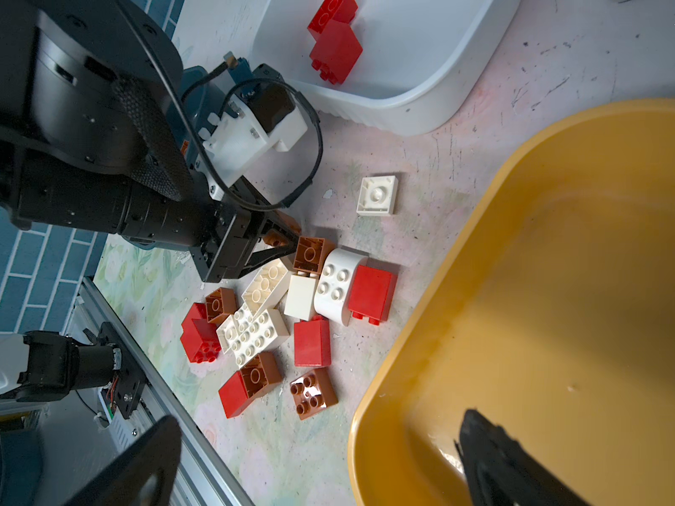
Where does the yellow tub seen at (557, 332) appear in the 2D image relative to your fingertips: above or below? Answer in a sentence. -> In the 2D image, the yellow tub seen at (557, 332) is above the fingertips.
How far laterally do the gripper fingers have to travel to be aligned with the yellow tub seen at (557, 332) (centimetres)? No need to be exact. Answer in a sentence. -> The left-right offset of the yellow tub seen at (557, 332) with respect to the end effector is 15 cm right.
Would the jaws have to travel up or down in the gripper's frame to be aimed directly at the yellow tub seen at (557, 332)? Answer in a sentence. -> In gripper coordinates, the vertical direction toward the yellow tub seen at (557, 332) is down.
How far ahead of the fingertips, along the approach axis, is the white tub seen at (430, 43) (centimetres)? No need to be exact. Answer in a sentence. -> Measured along the approach axis, the fingertips are short of the white tub seen at (430, 43) by 26 cm.
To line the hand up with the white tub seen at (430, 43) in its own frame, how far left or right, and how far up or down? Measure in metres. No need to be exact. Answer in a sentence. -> Aligning the claw with the white tub seen at (430, 43) in the end effector's frame takes 0.11 m right and 0.14 m up.
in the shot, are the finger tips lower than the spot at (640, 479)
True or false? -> False.
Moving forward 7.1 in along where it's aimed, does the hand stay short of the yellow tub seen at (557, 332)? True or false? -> false
